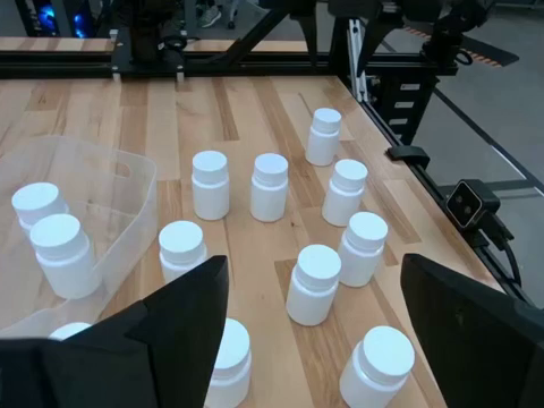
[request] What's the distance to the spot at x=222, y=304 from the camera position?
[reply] about 0.097 m
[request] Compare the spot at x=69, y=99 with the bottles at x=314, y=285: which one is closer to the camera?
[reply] the bottles at x=314, y=285
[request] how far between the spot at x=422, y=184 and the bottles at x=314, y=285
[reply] about 0.285 m
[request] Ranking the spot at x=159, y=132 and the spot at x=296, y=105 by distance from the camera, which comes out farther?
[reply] the spot at x=296, y=105
